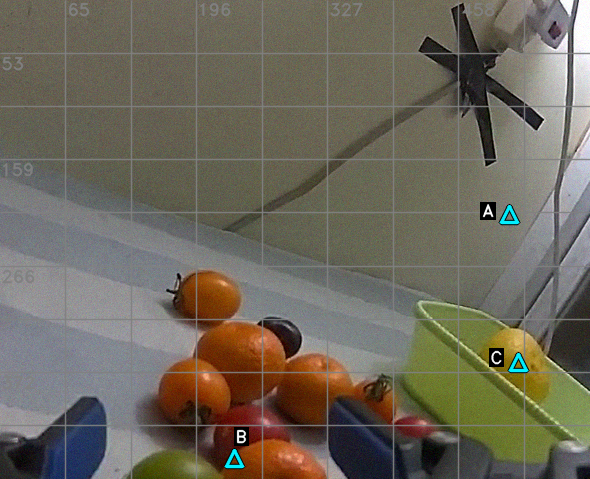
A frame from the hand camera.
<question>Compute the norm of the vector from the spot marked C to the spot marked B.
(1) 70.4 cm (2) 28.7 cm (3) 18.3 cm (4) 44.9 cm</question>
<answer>(2) 28.7 cm</answer>
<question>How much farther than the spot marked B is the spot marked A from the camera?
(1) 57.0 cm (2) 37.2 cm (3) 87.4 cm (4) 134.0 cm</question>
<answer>(1) 57.0 cm</answer>
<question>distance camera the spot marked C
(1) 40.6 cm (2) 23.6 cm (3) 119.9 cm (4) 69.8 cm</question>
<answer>(1) 40.6 cm</answer>
